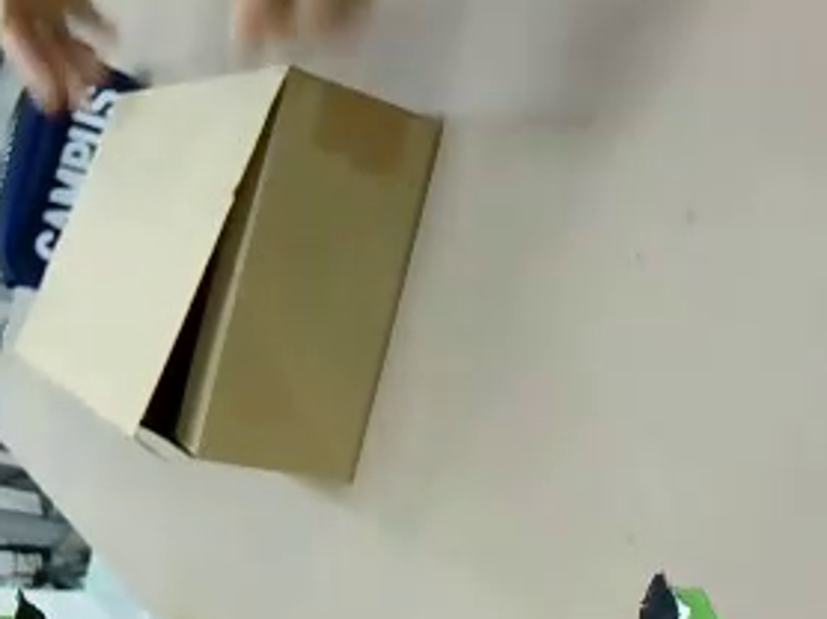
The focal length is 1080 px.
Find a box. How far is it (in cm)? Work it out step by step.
Location: (215, 308)
Edges: (175, 446), (275, 69)
Apparent size = sqrt((275 - 175)^2 + (446 - 69)^2) = 390 px
True size ≈ 18.2 cm
Distance = focal length * true size / apparent size = 1080 * 18.2 / 390 = 50.4 cm
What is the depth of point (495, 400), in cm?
44.5
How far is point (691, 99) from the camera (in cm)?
38.4
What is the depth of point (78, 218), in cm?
67.9
